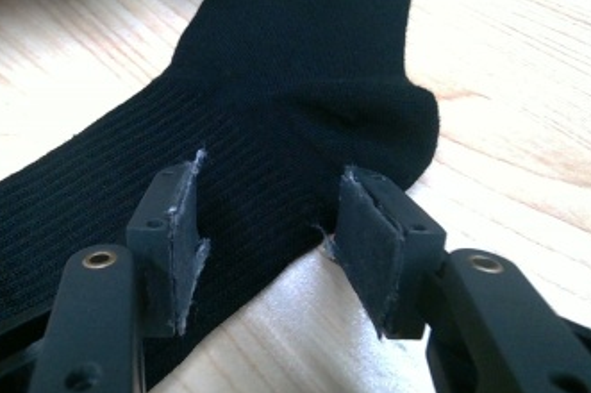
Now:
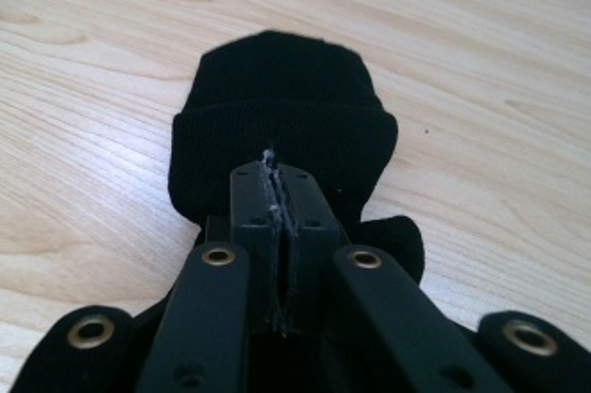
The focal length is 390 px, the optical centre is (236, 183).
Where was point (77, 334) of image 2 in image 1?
on the gripper
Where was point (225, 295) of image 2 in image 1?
on the gripper
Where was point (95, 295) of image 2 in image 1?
out of view
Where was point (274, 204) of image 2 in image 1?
on the gripper
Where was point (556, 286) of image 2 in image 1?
out of view
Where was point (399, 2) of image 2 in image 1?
out of view
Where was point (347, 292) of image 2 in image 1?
on the gripper
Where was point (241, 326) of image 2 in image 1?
on the gripper
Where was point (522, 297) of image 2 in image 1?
out of view
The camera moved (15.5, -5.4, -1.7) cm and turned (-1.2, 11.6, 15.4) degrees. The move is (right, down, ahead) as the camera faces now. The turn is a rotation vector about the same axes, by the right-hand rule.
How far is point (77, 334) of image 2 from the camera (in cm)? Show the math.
Match in image 1: it moves with the camera, so can't triangulate
Depth by eye: about 5.9 cm
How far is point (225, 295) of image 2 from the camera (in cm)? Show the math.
Match in image 1: it moves with the camera, so can't triangulate
Depth by eye: about 6.3 cm
